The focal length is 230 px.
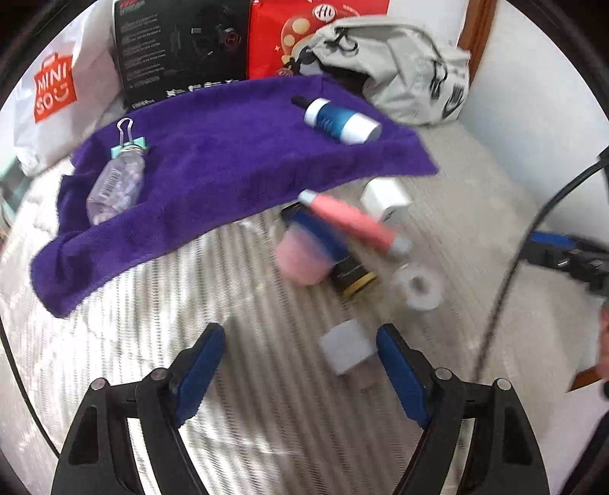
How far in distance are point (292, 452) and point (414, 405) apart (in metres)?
0.07

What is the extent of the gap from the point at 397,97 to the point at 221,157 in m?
0.27

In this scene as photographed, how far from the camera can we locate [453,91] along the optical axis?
0.826ft

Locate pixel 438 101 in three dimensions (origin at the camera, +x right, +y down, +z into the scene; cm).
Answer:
(21.2, -25.1, 24.8)

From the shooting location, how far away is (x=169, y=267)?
0.14 m

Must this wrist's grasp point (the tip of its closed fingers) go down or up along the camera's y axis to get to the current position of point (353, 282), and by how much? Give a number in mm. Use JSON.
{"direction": "up", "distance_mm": 24}

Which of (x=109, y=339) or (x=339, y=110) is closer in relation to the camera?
(x=109, y=339)

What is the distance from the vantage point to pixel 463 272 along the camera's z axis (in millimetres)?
157

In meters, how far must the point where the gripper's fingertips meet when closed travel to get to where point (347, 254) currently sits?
0.05

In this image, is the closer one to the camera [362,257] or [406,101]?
[362,257]

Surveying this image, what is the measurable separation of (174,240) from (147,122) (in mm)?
201

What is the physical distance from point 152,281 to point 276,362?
94 mm

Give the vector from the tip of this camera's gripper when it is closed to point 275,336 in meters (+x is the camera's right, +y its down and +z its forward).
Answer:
(-0.014, 0.005, -0.008)

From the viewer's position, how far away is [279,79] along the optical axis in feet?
0.83

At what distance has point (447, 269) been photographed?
0.16 metres

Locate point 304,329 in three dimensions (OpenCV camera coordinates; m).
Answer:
(0.002, 0.036, 0.126)

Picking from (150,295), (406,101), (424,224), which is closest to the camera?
(150,295)

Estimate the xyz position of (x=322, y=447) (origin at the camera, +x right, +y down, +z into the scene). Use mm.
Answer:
(11, 94, 92)

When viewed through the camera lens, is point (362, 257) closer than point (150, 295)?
No

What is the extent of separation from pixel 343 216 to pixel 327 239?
46 millimetres

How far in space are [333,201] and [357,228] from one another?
1.05 inches

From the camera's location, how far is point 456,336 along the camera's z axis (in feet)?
0.42

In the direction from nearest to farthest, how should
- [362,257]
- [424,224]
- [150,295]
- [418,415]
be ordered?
[418,415]
[150,295]
[362,257]
[424,224]

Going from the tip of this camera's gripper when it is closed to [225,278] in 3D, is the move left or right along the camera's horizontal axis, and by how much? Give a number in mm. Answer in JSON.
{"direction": "left", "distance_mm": 46}

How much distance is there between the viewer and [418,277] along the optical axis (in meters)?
0.12

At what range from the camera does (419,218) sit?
18.1 centimetres

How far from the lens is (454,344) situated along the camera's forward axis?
0.13 meters
